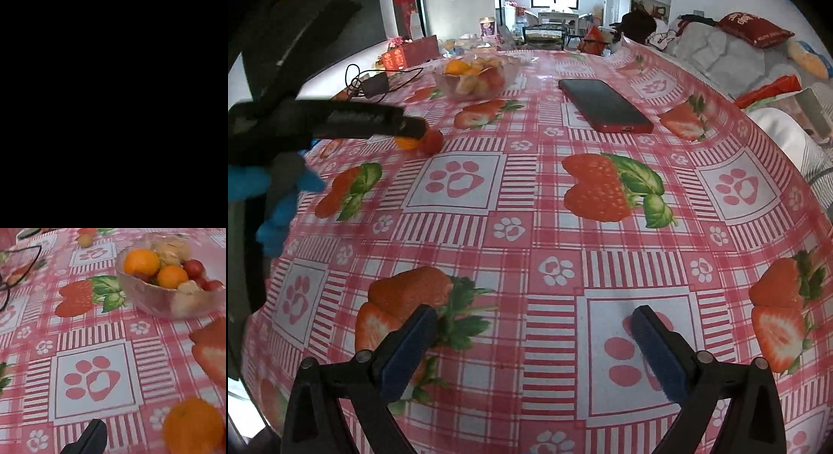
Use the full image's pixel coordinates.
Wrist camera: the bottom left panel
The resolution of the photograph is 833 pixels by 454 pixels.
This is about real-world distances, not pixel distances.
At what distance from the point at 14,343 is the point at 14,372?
41 mm

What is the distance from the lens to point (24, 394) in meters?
0.18

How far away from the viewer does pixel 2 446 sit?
14.9cm

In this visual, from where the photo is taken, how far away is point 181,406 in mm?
117

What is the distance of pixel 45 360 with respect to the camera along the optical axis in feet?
0.66

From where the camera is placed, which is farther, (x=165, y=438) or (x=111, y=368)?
(x=111, y=368)

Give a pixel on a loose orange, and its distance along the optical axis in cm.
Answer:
(192, 428), 10.5 cm

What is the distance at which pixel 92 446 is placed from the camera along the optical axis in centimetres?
9.2

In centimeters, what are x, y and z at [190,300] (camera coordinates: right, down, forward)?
(6.2, -3.5, 17.0)

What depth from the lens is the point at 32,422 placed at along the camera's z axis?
15.9 cm

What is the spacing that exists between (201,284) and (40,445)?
8.04 inches

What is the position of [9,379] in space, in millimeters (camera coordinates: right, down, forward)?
(-103, 33, 194)

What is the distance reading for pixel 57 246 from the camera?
411 mm

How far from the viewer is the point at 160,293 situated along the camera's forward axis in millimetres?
174

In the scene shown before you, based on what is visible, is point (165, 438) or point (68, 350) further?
point (68, 350)

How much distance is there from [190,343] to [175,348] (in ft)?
0.05

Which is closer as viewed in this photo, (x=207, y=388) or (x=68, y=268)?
(x=207, y=388)

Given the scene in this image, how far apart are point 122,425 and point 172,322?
11.1cm
